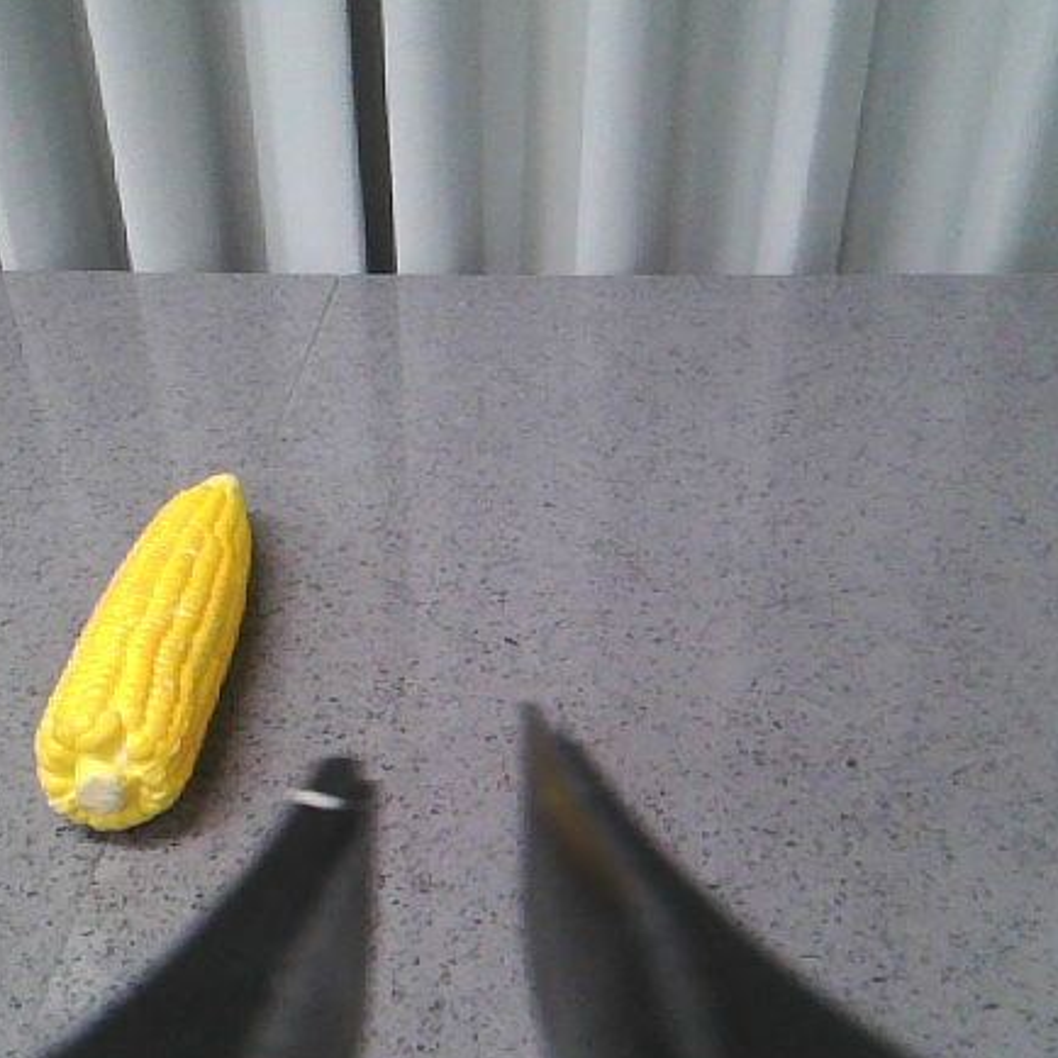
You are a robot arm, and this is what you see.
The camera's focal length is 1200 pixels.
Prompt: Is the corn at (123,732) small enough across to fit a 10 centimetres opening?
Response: Yep

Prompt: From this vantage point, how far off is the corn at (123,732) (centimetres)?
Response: 35.6 centimetres

